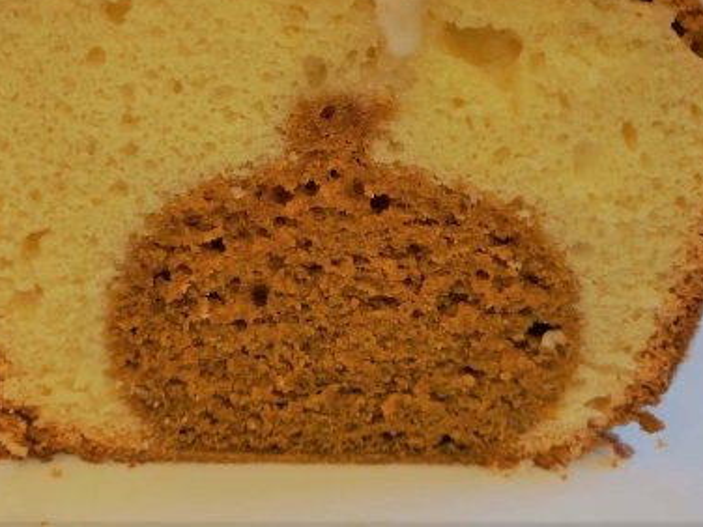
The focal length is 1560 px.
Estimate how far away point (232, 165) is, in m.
0.19
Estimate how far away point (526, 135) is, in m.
0.19
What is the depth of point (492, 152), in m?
0.19
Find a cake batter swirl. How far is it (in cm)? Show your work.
Location: (343, 311)
Edges: (114, 299), (578, 322)
Size in pixels = √((578 - 114)² + (322 - 299)²) = 465 px
Actual size ≈ 6.0 cm
Depth = focal length · actual size / size in pixels = 1560 · 6.0 / 465 = 20.1 cm
